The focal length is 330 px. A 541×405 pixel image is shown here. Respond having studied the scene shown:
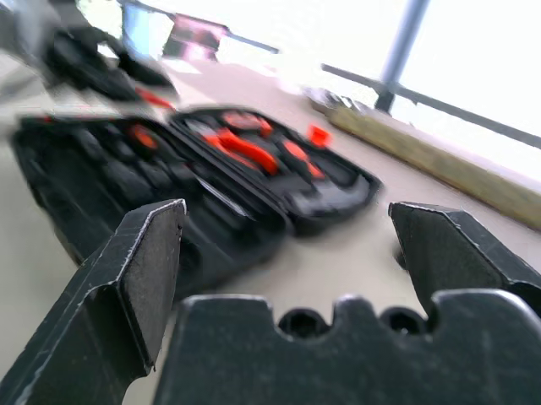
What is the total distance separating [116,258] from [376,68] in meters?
1.044

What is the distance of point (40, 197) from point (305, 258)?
20.1 cm

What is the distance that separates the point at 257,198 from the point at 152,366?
21.8 cm

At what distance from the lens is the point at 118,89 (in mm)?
304

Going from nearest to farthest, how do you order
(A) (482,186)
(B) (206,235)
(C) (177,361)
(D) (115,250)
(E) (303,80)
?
(C) (177,361)
(D) (115,250)
(B) (206,235)
(A) (482,186)
(E) (303,80)

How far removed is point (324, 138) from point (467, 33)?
65.3 centimetres

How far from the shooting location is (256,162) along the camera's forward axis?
0.358 metres

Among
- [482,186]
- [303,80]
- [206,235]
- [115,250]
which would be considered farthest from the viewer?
[303,80]

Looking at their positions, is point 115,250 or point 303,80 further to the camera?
point 303,80

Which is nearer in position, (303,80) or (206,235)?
(206,235)

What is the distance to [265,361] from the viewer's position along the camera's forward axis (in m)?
0.043

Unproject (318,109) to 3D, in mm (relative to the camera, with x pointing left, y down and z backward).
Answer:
(-100, -181, -668)

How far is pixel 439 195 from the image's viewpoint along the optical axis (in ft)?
1.500

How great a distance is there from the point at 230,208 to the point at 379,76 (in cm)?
85.9

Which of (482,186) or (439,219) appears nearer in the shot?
(439,219)

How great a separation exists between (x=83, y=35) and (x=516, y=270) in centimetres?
34.6

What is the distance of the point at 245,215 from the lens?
0.276 meters

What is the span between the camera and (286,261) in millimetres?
267

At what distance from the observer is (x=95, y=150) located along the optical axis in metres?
0.304

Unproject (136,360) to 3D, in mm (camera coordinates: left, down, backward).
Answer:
(27, 33, -68)

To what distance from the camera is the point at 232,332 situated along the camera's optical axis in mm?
48

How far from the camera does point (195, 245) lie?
0.748 ft

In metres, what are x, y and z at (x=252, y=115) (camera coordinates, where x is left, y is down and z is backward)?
(0.022, -0.118, -0.465)
